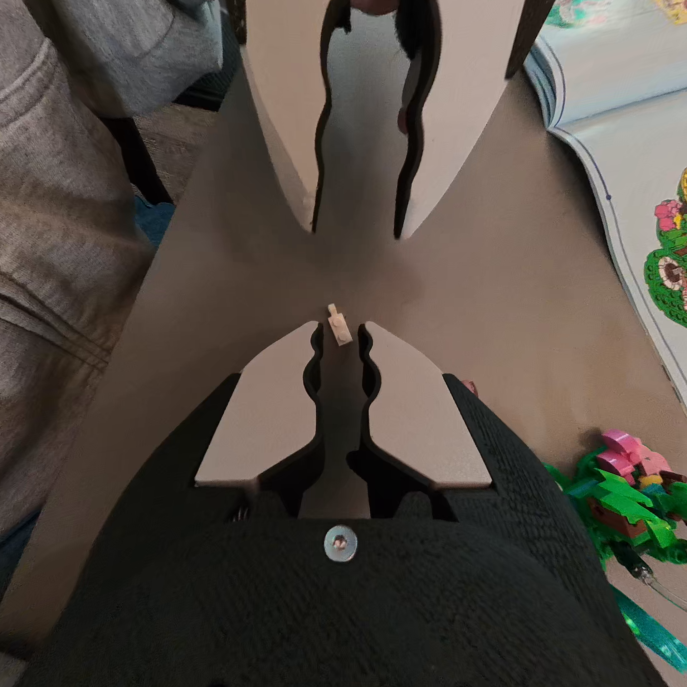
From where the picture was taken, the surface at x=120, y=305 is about 20.6 cm away.
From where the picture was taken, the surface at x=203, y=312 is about 15.2 cm away.
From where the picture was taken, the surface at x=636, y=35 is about 17.5 cm away.
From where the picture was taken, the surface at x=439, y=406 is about 8.3 cm away.
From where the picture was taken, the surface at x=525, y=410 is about 15.5 cm away.
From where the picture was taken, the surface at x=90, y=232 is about 16.2 cm away.
